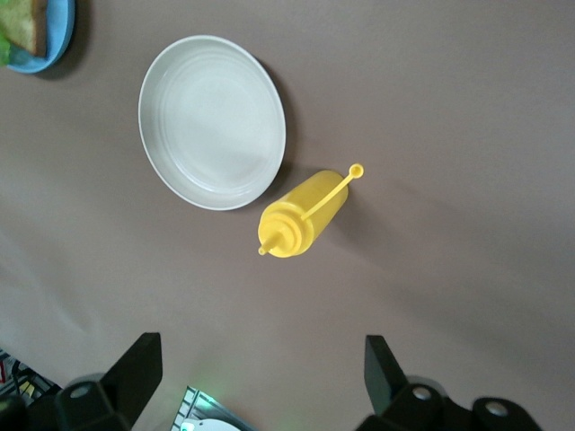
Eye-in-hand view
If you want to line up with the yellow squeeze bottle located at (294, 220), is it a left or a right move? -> From what I can see, right.
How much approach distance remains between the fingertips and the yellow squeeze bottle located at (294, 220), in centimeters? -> Roughly 10.7 cm.
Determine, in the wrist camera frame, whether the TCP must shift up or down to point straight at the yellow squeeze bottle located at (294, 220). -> I'd say up.
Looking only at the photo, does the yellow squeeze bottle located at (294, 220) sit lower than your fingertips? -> No.
